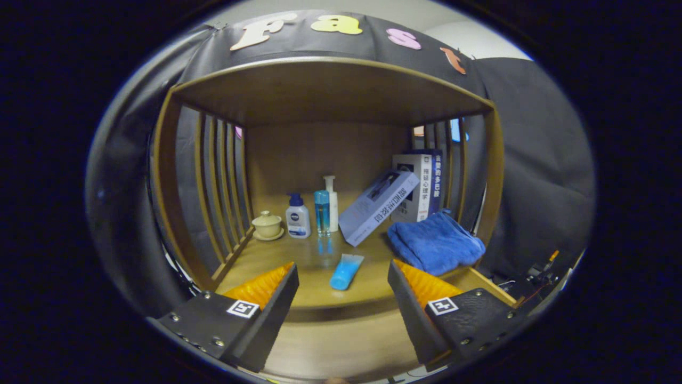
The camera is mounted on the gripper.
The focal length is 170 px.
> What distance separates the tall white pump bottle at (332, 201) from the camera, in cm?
roughly 49.2 cm
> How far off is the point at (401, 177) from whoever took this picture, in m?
roughly 0.431 m
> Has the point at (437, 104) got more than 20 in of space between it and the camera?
no
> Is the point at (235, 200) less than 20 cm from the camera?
no
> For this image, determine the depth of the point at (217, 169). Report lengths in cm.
roughly 29.0 cm
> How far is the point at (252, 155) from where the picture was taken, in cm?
roughly 46.7 cm
